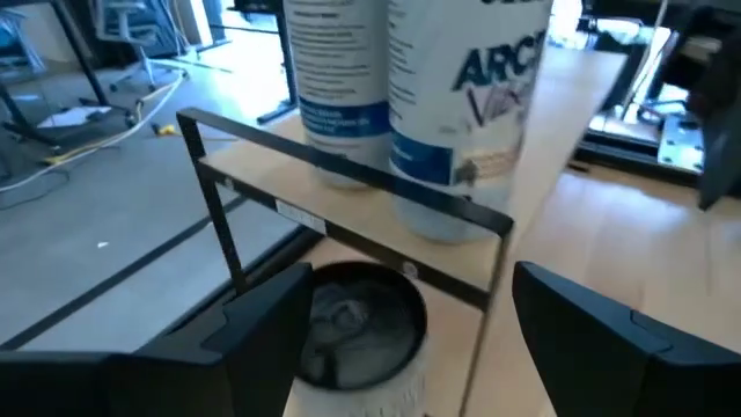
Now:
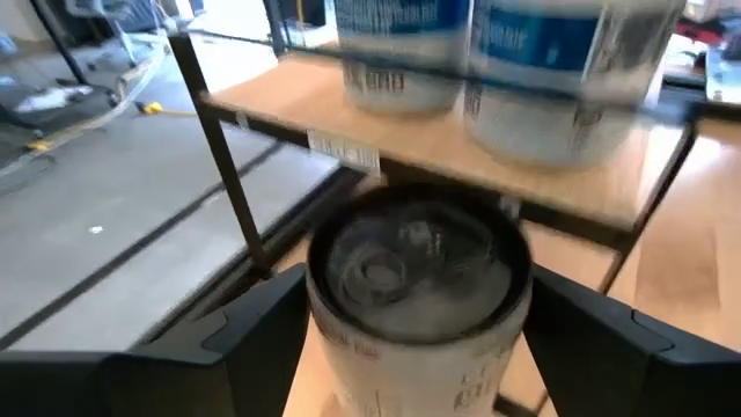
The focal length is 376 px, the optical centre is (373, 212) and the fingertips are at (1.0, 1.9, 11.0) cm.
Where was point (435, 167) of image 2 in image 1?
[364, 236]
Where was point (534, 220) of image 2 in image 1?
[427, 281]
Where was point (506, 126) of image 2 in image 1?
[412, 215]
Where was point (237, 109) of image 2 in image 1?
[226, 174]
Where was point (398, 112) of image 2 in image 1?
[349, 186]
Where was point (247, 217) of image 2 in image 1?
[232, 252]
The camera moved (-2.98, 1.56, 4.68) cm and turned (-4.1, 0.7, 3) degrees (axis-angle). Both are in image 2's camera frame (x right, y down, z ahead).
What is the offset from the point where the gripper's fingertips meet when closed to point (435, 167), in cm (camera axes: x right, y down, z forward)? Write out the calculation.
In image 1: (364, 236)
Lens distortion: small
With the camera's turn undone = (364, 236) rotated by (4.1, -0.7, -3) degrees = (360, 210)
Shift in x = 360 - 435 = -75 px
Pixels from centre = 360 - 373 = -13 px
Depth = (focal length × move right - pixels from centre × move ahead) / shift = (376 × (-2.98) - (-13) × 4.68) / (-75) = (-1120.48 - (-60.84)) / (-75) = -1059.64 / (-75) = 14.1 cm
Right of the camera = (x - centre x) × depth / focal length = (435 - 373) × 14.1 / 376 = 2.3 cm
Down from the camera = (y - centre y) × depth / focal length = (167 - 212) × 14.1 / 376 = -1.7 cm
From the fingertips = (right, down, depth) - fingertips = (2.3, -1.7, 14.1) - (1.0, 1.9, 11.0) = (1.3, -3.6, 3.1) cm
Between the fingers? no
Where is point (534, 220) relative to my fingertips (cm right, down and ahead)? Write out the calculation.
In image 1: (427, 281)
Lens distortion: small
With the camera's turn undone = (427, 281) rotated by (4.1, -0.7, -3) degrees = (425, 251)
Shift in x = 425 - 534 = -109 px
Pixels from centre = 425 - 373 = 52 px
Depth = (focal length × move right - pixels from centre × move ahead) / shift = (376 × (-2.98) - 52 × 4.68) / (-109) = (-1120.48 - 243.36) / (-109) = -1363.84 / (-109) = 12.5 cm
Right of the camera = (x - centre x) × depth / focal length = (534 - 373) × 12.5 / 376 = 5.4 cm
Down from the camera = (y - centre y) × depth / focal length = (220 - 212) × 12.5 / 376 = 0.3 cm
From the fingertips = (right, down, depth) - fingertips = (5.4, 0.3, 12.5) - (1.0, 1.9, 11.0) = (4.4, -1.6, 1.5) cm
Between the fingers? no
